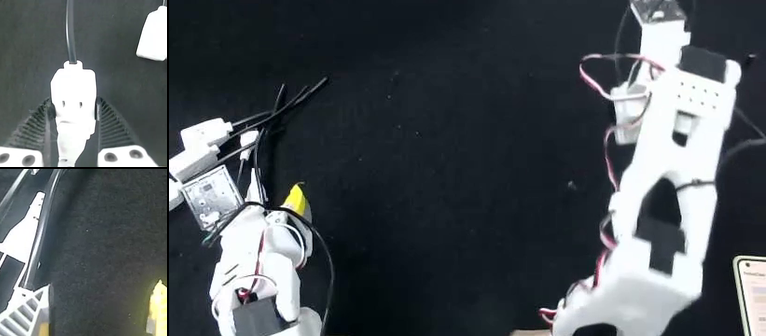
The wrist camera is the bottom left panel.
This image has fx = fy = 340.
How far away from the viewer does the loose plug at (18, 239) sit in m? Answer in a sentence.
Answer:
That's 0.173m.
What's the camera's distance to point (97, 176) in m? Tell me briefly.
Answer:
Close to 0.215m.
In this picture, how far from the camera is point (148, 303) in m? Answer in a sentence.
Answer:
The camera is 0.188m from point (148, 303).
How far from the camera would you say point (5, 233) is in m? Answer in a sentence.
Answer:
Point (5, 233) sits about 0.188m away.
What's the camera's distance to point (102, 298) in m? Answer in a sentence.
Answer:
It's about 0.185m away.
